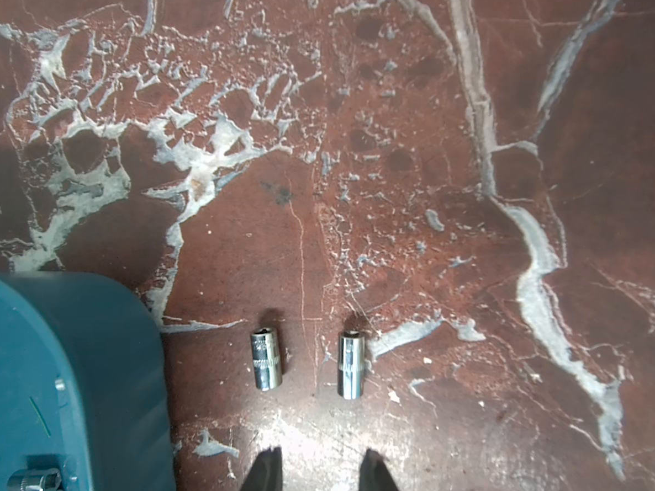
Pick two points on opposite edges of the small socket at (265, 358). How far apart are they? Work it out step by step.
Real size ≈ 2.7 cm
Edges: (262, 328), (269, 389)
Apparent size = √((269 − 262)² + (389 − 328)²) = 61 px
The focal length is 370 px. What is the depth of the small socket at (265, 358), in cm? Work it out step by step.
Depth = focal length × real size / apparent size = 370 × 2.7 / 61 = 16.4 cm
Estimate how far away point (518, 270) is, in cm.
15.3
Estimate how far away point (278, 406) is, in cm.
18.4
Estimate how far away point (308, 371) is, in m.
0.178
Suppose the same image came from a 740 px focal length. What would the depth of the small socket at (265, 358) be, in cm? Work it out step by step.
Depth = focal length × real size / apparent size = 740 × 2.7 / 61 = 32.8 cm
